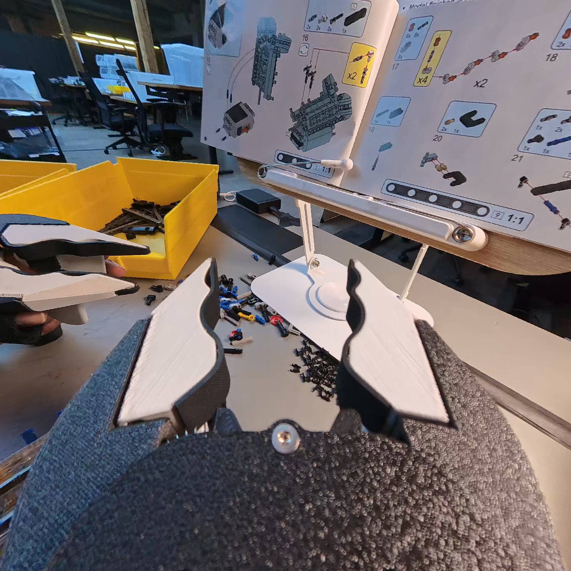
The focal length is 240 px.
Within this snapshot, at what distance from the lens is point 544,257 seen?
0.155 metres

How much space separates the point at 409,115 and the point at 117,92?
558.6 centimetres

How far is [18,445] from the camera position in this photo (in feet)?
0.610

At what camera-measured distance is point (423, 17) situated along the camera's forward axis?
169 millimetres

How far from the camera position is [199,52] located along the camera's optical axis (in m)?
2.625

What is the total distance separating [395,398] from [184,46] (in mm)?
3752

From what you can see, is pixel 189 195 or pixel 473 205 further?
pixel 189 195

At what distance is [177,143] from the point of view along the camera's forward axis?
283.2 cm

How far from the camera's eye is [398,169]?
0.616 ft

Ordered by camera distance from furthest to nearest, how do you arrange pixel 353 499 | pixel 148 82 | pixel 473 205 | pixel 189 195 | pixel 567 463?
pixel 148 82, pixel 189 195, pixel 567 463, pixel 473 205, pixel 353 499

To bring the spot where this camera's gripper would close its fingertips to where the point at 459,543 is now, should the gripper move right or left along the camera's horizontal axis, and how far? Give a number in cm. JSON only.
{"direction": "right", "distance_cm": 2.8}

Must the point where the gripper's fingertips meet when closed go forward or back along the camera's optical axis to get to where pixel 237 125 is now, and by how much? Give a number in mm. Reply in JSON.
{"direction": "forward", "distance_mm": 92}

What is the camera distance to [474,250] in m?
0.172

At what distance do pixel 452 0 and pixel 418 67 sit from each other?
4.0 cm

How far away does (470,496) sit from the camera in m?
0.047

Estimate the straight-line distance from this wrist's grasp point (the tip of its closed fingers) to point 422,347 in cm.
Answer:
9.3

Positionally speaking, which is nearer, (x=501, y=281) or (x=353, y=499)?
(x=353, y=499)

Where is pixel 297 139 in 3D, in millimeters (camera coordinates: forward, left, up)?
(222, -11, 136)

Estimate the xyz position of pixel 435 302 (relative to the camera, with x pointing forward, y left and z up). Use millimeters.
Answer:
(361, -227, -25)

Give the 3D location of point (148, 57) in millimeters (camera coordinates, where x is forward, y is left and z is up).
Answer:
(4132, 2362, 3937)

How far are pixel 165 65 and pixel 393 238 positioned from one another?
19.144ft

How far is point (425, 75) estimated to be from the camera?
172 millimetres

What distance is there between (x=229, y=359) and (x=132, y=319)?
0.448 feet

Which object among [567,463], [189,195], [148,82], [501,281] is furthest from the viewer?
[148,82]

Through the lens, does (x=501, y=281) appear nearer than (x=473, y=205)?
No

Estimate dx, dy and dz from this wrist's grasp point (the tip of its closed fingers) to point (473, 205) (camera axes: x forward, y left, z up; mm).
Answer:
(13, -130, 41)

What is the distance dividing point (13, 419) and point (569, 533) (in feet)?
1.416
